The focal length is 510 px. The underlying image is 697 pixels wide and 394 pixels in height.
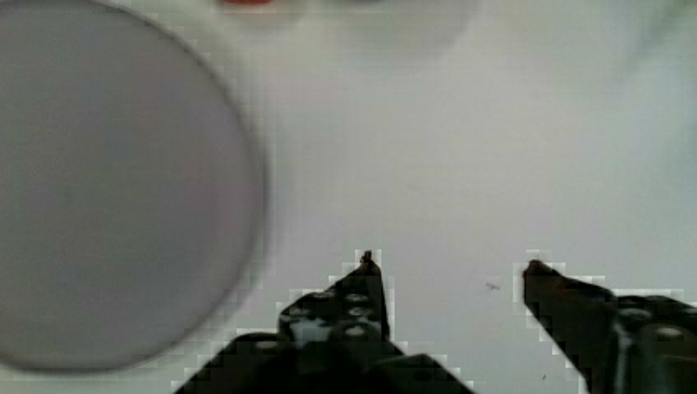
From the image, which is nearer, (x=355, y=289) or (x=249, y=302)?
(x=355, y=289)

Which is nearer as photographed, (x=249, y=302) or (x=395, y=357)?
(x=395, y=357)

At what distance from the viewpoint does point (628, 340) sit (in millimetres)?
116

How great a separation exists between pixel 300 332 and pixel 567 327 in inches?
3.09

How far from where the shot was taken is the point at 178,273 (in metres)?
0.302

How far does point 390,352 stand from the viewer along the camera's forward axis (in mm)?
101

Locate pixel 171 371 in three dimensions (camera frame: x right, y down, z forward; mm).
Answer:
(-111, 108, 306)

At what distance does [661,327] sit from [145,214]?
0.271 metres

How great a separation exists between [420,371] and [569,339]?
0.076 m

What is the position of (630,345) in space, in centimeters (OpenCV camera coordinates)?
(6.2, 3.5, 11.5)

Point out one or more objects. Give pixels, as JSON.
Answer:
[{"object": "grey plate", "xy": [115, 189]}, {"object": "bare white table", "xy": [459, 148]}]

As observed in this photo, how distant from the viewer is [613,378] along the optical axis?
0.121 meters

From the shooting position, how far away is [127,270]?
11.86 inches

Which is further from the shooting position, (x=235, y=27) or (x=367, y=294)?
(x=235, y=27)

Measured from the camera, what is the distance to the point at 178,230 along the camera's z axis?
303mm

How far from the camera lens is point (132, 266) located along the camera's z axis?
30.1cm

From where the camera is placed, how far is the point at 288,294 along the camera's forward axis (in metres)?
0.306

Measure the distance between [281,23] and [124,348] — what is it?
0.220 m
